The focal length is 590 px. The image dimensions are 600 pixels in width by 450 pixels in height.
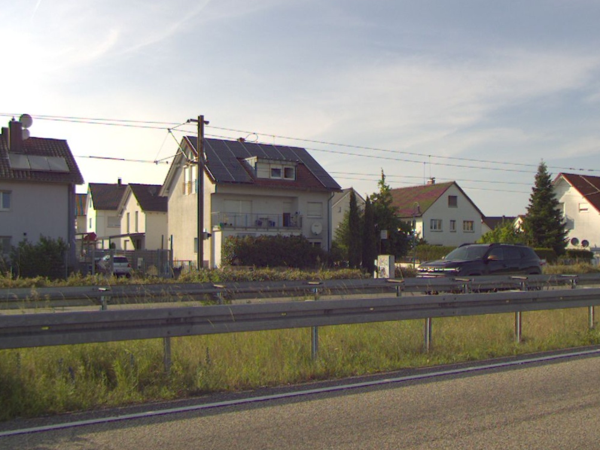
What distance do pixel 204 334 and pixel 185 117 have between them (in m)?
18.3

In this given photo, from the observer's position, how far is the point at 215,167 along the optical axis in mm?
44886

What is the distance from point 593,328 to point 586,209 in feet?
233

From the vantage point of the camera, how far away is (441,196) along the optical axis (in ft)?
230

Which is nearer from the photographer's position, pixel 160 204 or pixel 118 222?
pixel 160 204

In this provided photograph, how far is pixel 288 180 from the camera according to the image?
47.9 m

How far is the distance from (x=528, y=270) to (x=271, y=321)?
10447 millimetres

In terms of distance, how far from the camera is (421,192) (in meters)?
71.1

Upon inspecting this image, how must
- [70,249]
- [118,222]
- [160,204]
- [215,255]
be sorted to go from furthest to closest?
[118,222] → [160,204] → [215,255] → [70,249]

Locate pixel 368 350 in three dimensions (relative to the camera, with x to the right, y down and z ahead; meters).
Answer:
(0.91, 1.63, 7.92)

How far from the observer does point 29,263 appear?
3227 centimetres

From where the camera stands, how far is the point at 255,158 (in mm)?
46804

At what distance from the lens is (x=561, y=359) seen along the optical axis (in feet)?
24.7

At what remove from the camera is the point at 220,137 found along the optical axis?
50.3 m

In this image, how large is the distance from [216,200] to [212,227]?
2.13 meters

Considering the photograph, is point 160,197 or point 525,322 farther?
point 160,197

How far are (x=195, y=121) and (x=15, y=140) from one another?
21379mm

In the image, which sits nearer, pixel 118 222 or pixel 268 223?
pixel 268 223

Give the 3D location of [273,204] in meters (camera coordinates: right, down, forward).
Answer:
(-2.28, -1.61, 48.55)

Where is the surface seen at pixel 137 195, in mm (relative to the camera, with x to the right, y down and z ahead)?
(-16572, -2845, 59181)

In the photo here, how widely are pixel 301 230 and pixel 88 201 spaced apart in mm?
41284

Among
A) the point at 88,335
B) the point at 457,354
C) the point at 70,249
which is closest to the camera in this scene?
the point at 88,335

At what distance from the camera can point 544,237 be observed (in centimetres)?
6109
